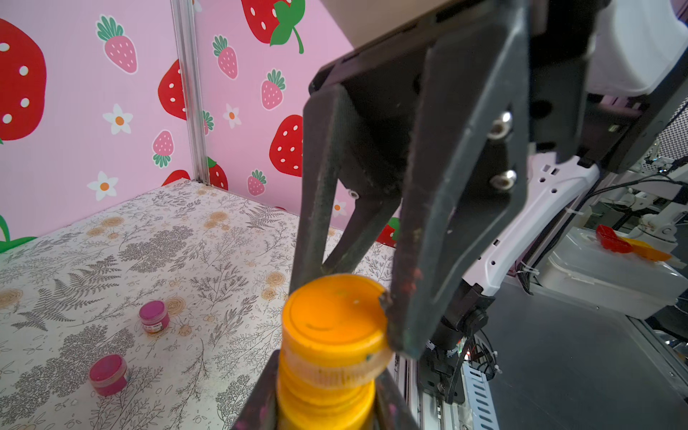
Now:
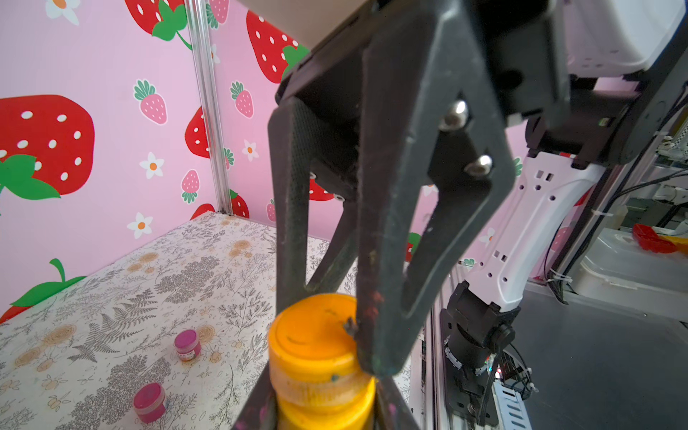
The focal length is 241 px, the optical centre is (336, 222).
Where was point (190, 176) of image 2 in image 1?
[163, 137]
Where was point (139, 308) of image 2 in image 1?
[100, 276]
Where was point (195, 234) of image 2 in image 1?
[167, 201]
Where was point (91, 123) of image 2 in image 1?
[42, 59]
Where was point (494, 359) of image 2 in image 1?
[465, 342]
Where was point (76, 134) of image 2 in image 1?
[23, 70]
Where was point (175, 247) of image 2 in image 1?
[144, 213]
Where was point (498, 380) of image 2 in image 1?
[466, 361]
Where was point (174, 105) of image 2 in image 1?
[146, 53]
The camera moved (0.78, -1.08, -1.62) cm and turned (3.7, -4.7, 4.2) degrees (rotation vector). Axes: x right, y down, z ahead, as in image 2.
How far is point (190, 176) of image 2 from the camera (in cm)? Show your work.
Same point in image 1: (163, 137)
Lens distortion: small
Corrected for the turn = (163, 137) rotated by (-3.7, 4.7, -4.2) degrees = (189, 169)
Parallax in y = 169 - 176 = -7 px, too small to triangulate
Depth ≈ 72.0 cm
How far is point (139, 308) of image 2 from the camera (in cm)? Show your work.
Same point in image 1: (100, 276)
Lens distortion: small
Corrected for the turn = (100, 276) rotated by (-3.7, 4.7, -4.2) degrees = (137, 304)
Parallax in y = 304 - 308 = -4 px, too small to triangulate
Depth ≈ 47.0 cm
